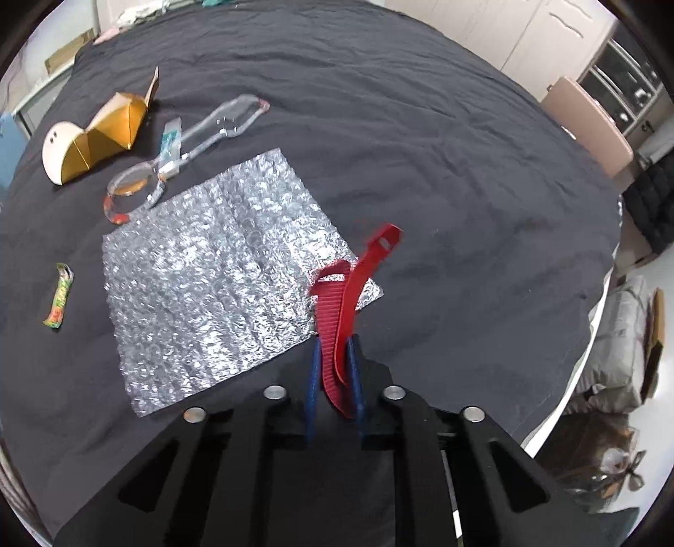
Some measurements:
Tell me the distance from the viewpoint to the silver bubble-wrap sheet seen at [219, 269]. 0.134 m.
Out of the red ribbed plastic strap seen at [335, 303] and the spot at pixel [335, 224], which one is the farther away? The spot at pixel [335, 224].
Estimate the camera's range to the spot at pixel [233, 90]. 0.209 m.
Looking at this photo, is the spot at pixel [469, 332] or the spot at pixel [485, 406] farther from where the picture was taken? The spot at pixel [469, 332].
